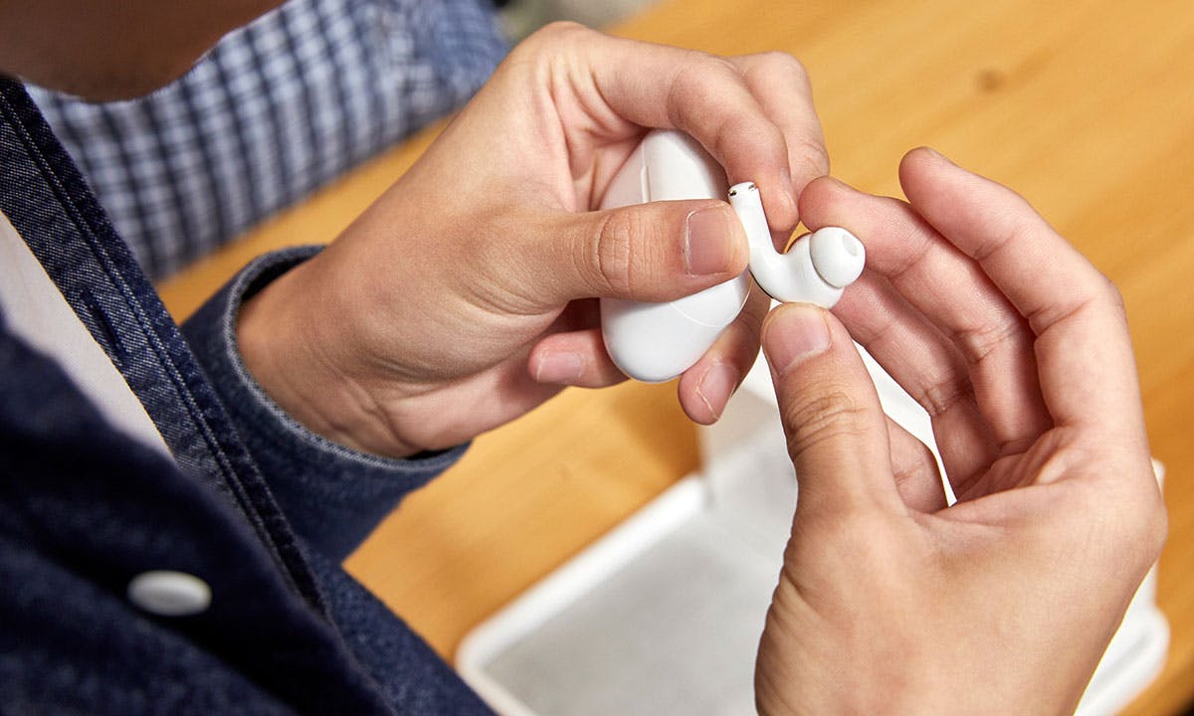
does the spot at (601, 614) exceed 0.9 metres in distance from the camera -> no
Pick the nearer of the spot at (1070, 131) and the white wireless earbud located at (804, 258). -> the white wireless earbud located at (804, 258)
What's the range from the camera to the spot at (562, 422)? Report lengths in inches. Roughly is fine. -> approx. 16 inches
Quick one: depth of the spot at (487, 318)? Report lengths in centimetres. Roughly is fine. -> approx. 34 centimetres
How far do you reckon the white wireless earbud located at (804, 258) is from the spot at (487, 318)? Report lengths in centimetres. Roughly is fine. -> approx. 7 centimetres
